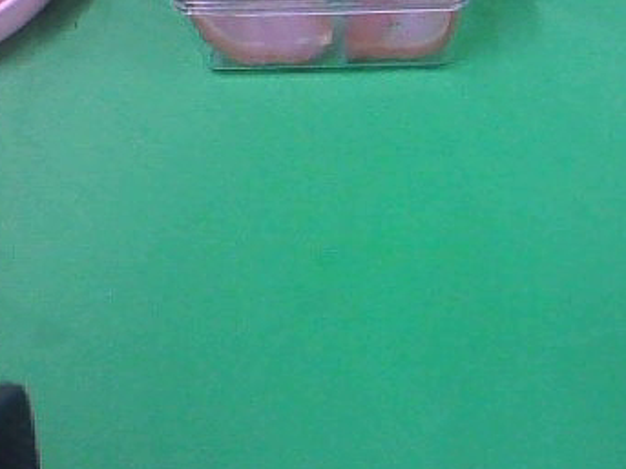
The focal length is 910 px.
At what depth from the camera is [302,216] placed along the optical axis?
1.287 ft

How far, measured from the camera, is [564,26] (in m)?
0.434

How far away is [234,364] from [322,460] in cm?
5.2

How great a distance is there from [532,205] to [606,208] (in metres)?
0.031

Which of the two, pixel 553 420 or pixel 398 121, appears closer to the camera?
pixel 553 420

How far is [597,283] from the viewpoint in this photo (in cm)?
36.1

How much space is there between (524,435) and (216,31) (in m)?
0.222

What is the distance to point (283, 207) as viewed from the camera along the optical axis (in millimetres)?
396

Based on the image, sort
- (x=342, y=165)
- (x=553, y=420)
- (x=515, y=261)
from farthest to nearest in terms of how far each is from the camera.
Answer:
(x=342, y=165), (x=515, y=261), (x=553, y=420)

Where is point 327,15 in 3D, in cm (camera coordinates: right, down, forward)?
(0.6, -9.7, 39.9)

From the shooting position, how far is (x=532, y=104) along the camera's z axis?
0.411 meters

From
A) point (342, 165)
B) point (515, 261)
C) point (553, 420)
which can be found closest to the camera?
point (553, 420)

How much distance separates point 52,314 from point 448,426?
16.6 cm

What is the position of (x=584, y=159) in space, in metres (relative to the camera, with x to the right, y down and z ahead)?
(0.118, -0.033, 0.392)

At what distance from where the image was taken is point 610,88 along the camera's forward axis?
411mm

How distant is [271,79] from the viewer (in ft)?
1.426

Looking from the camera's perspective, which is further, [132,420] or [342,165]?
[342,165]

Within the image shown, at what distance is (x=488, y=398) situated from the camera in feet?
1.118

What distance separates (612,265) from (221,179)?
171 millimetres

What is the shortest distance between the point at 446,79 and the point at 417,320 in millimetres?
126

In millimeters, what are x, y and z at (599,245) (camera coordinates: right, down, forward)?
(117, 4, 370)

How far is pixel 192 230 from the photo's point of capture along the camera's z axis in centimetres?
39.4
